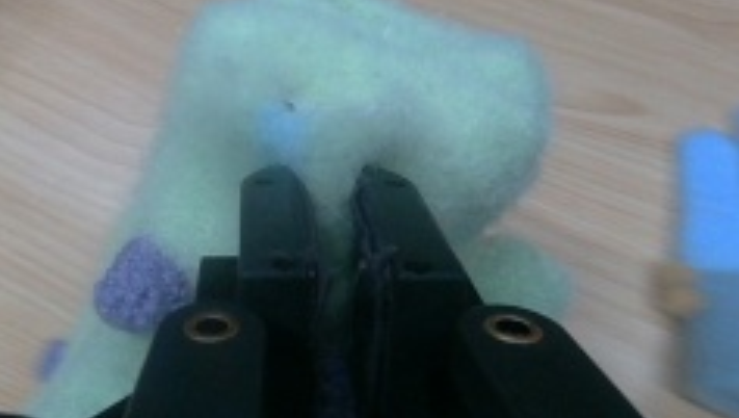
the point at (665, 304) z distance from camera ... 22.8 cm
nearest pick (the point at (173, 285), the point at (32, 213)) ... The point at (173, 285)
the point at (110, 20) z-depth ... 27.4 cm
depth of the point at (647, 141) ... 26.3 cm
the point at (91, 17) z-depth ... 27.5 cm
sensor-to-point at (372, 141) distance ... 9.7 cm
